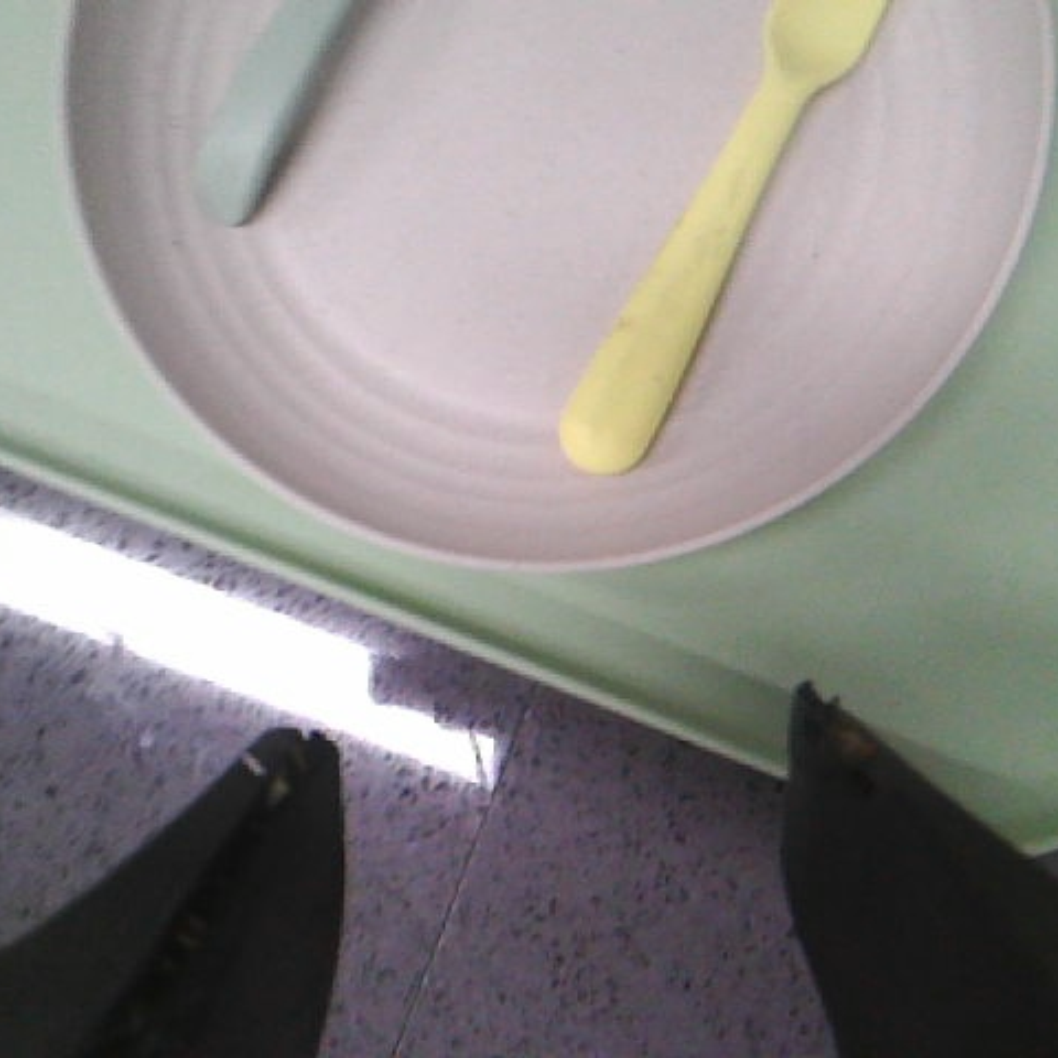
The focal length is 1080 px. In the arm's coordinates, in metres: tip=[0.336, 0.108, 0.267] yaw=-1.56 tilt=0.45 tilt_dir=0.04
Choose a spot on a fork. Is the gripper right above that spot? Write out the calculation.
Fork: pixel (814, 38)
Going straight down, the gripper lands at: (568, 687)
Offset right in the picture ≈ 0.066 m
Offset up in the picture ≈ 0.158 m
Picture right, in the arm's axes = (cos(yaw), sin(yaw)) = (cos(-1.56), sin(-1.56)) = (0.011, -1.000)
Picture up, in the arm's axes = (-sin(yaw), cos(yaw)) = (1.000, 0.011)
Move = offset right × picture right + offset up × picture up = 0.066 × (0.011, -1.000) + 0.158 × (1.000, 0.011) = (0.159, -0.064) m
Goal = tip + move = (0.336, 0.108) + (0.159, -0.064) = (0.495, 0.044) m
Distance to move = √(0.159² + (-0.064)²) = 0.171 m
Lined up (within 0.02 m)? 0.171 ≥ 0.02, so no
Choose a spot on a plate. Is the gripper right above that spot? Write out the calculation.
Plate: pixel (382, 342)
Going straight down, the gripper lands at: (568, 687)
Offset right in the picture ≈ -0.044 m
Offset up in the picture ≈ 0.086 m
Picture right, in the arm's axes = (cos(yaw), sin(yaw)) = (cos(-1.56), sin(-1.56)) = (0.011, -1.000)
Picture up, in the arm's axes = (-sin(yaw), cos(yaw)) = (1.000, 0.011)
Move = offset right × picture right + offset up × picture up = -0.044 × (0.011, -1.000) + 0.086 × (1.000, 0.011) = (0.086, 0.045) m
Goal = tip + move = (0.336, 0.108) + (0.086, 0.045) = (0.422, 0.153) m
Distance to move = √(0.086² + 0.045²) = 0.097 m
Lined up (within 0.02 m)? 0.097 ≥ 0.02, so no
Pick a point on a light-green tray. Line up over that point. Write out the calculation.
Light-green tray: pixel (990, 589)
Going straight down, the gripper lands at: (568, 687)
Offset right in the picture ≈ 0.105 m
Offset up in the picture ≈ 0.022 m
Picture right, in the arm's axes = (cos(yaw), sin(yaw)) = (cos(-1.56), sin(-1.56)) = (0.011, -1.000)
Picture up, in the arm's axes = (-sin(yaw), cos(yaw)) = (1.000, 0.011)
Move = offset right × picture right + offset up × picture up = 0.105 × (0.011, -1.000) + 0.022 × (1.000, 0.011) = (0.023, -0.105) m
Goal = tip + move = (0.336, 0.108) + (0.023, -0.105) = (0.359, 0.003) m
Distance to move = √(0.023² + (-0.105)²) = 0.107 m
Already lined up (within 0.02 m)? 0.107 ≥ 0.02, so no
